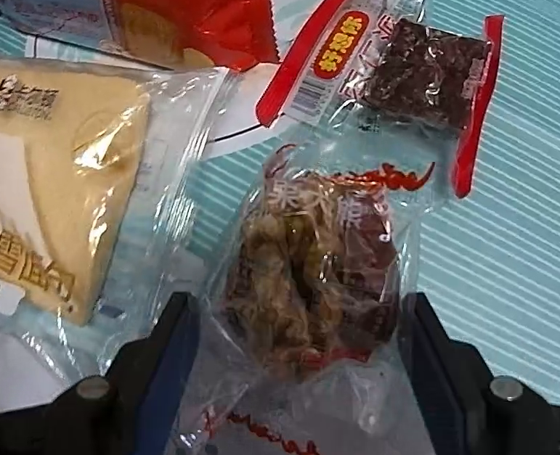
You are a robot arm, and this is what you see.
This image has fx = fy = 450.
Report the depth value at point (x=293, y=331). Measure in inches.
About 4.4 in
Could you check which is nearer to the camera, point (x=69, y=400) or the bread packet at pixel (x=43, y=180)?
Point (x=69, y=400)
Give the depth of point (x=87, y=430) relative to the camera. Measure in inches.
About 2.6 in
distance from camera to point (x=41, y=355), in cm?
About 16.2 cm
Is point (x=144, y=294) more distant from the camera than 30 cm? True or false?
False
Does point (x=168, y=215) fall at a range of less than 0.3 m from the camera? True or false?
True
